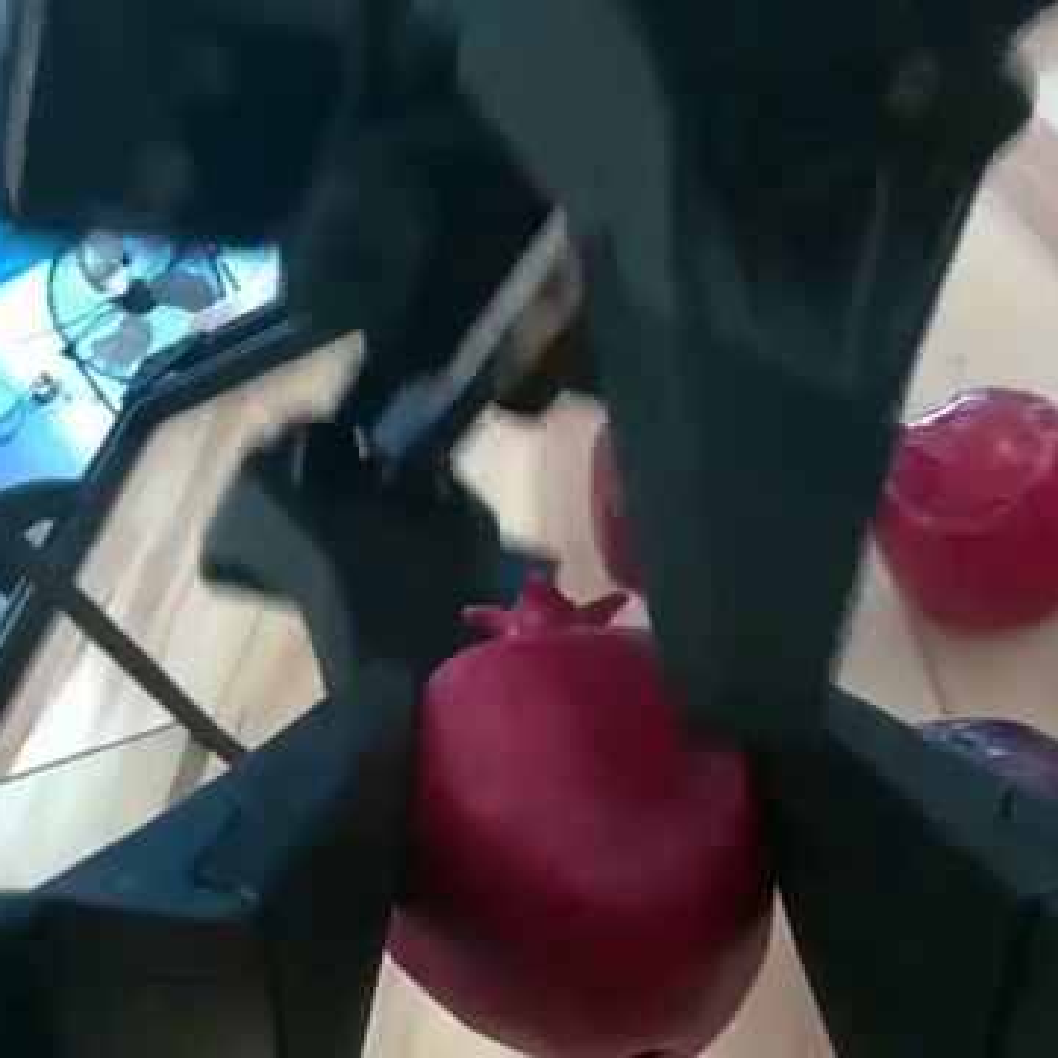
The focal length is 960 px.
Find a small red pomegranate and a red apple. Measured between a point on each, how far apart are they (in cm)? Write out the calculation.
Small red pomegranate: pixel (589, 894), depth ≈ 8.4 cm
Red apple: pixel (991, 509), depth ≈ 24.6 cm
Difference across the image ≈ 12.5 cm
Depth difference = 24.6 - 8.4 = 16.2 cm
Total distance = √(difference across the image² + depth difference²) = √(12.5² + 16.2²) = 20.5 cm
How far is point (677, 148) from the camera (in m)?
0.09
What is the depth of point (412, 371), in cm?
15.6
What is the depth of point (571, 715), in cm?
9.2
